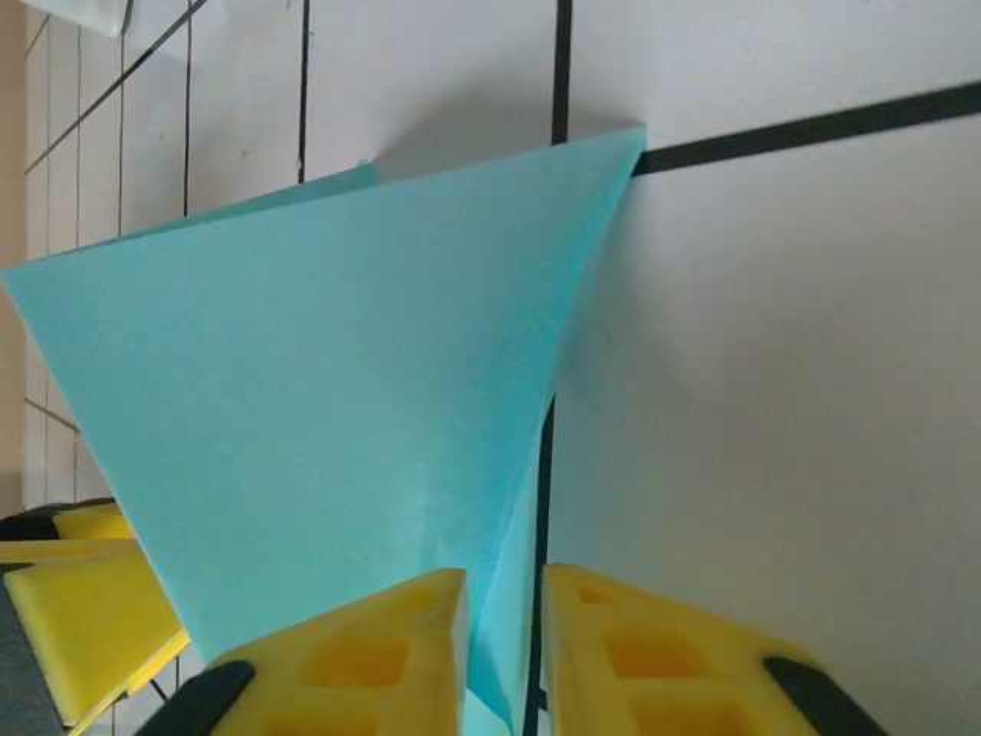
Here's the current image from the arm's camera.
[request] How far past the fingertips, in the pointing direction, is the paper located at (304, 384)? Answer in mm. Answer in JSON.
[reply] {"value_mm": 45}
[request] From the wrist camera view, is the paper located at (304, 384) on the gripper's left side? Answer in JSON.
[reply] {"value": true}
